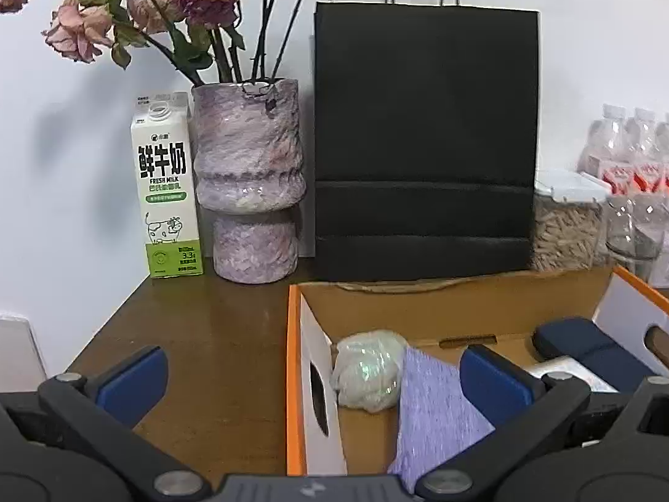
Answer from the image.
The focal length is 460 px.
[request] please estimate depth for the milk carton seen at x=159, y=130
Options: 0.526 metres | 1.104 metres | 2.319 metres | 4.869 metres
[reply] 0.526 metres
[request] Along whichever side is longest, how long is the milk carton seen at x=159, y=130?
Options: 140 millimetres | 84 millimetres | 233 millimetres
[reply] 233 millimetres
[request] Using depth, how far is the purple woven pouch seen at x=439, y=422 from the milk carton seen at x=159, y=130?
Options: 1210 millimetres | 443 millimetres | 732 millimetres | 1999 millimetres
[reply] 443 millimetres
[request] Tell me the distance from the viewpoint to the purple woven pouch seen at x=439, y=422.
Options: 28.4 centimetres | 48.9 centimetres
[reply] 28.4 centimetres
